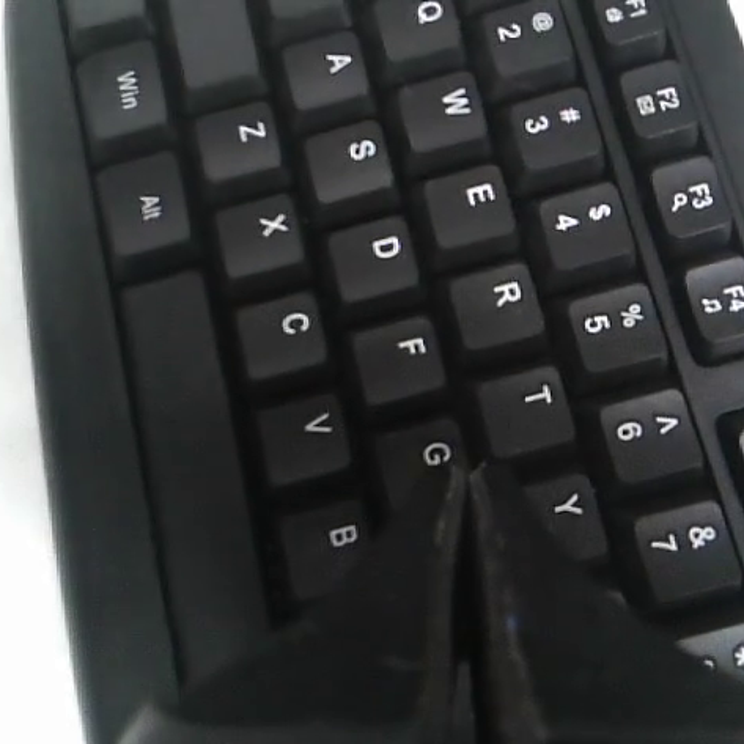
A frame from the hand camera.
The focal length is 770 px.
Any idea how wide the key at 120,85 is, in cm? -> 1.6 centimeters
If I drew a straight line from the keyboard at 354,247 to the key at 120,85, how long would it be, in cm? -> 5.6 centimeters
